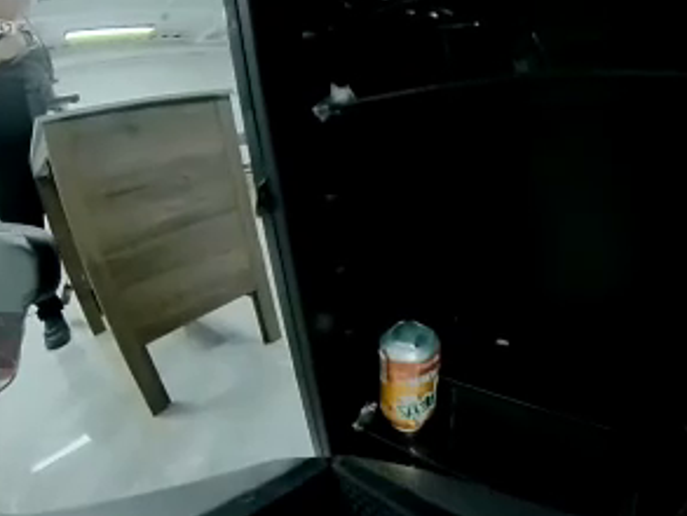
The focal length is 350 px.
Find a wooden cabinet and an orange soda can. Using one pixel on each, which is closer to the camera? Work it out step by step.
Wooden cabinet: pixel (151, 214), depth ≈ 81.5 cm
Orange soda can: pixel (411, 376), depth ≈ 36.9 cm
Comparison: 36.9 < 81.5
Answer: orange soda can
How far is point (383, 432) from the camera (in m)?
0.421
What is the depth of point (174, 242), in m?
0.880
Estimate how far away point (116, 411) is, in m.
0.909
